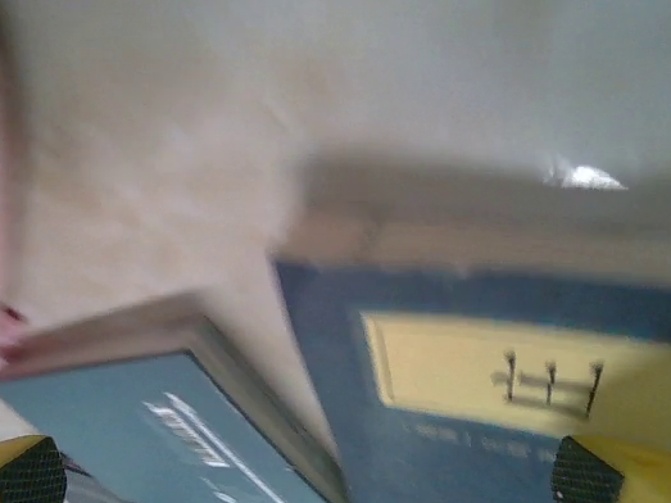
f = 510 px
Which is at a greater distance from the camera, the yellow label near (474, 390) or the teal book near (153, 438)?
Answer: teal book
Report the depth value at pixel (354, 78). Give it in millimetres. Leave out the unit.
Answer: 80
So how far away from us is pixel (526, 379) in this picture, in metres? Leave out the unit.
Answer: 0.091
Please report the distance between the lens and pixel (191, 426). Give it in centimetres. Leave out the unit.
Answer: 15.4
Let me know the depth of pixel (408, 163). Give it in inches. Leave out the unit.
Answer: 3.4
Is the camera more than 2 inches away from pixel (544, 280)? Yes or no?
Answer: Yes.
